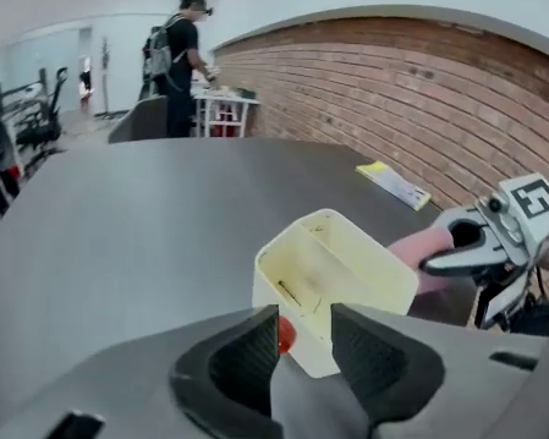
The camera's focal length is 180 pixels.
At what distance from the camera does the box located at column 334, row 268 appear?
16.6 centimeters.

Distance of pixel column 252, row 126 from the lens?
194.5 centimeters.

Could you estimate how far pixel column 177, row 78 is from the camera?
122.2 centimeters.

distance from camera to pixel column 331, row 170?
57.4 centimeters.

From the camera, how far is pixel column 230, row 152?
54.1 centimeters.

i need the depth for pixel column 181, row 131
150.4 centimeters.

